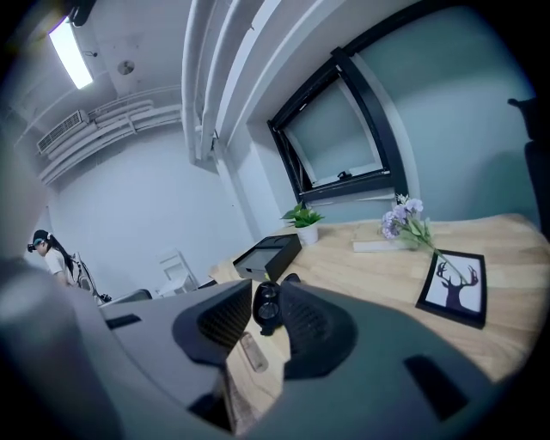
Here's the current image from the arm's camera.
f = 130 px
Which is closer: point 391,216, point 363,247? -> point 391,216
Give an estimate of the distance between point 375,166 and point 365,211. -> about 36.1 cm
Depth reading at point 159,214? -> about 160.5 cm
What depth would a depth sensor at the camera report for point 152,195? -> about 155.1 cm
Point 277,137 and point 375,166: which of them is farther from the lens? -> point 277,137
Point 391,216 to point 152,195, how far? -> about 248.9 cm
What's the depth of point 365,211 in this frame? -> about 88.2 cm
